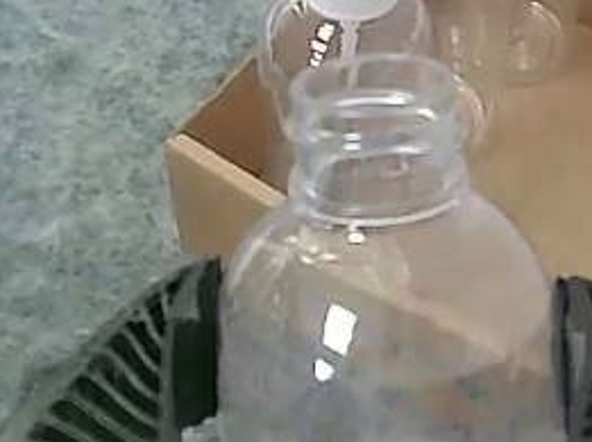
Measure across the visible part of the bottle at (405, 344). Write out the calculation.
Physical span ≈ 4.1 cm
Opposite edges: (221, 344), (552, 344)
Span in the image = 552 - 221 = 331 px
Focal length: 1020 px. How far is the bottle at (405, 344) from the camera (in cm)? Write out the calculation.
Depth = focal length × physical span / span in the image = 1020 × 4.1 / 331 = 12.6 cm
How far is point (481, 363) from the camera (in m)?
0.123
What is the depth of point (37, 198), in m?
0.291
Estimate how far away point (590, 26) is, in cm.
38.1
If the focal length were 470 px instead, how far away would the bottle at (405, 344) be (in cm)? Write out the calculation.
Depth = focal length × physical span / span in the image = 470 × 4.1 / 331 = 5.8 cm
